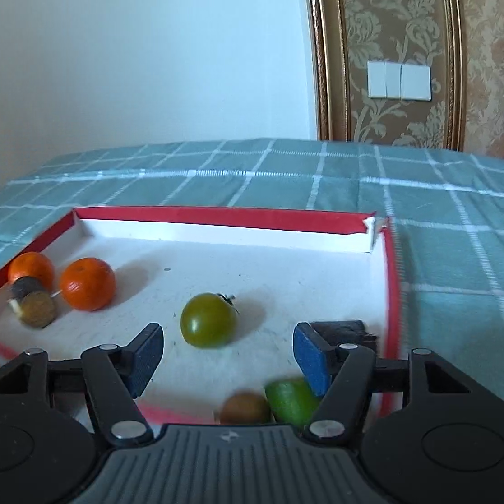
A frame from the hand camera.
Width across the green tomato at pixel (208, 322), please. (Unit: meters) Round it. 0.03 m
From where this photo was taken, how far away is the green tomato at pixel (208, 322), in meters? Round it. 0.20 m
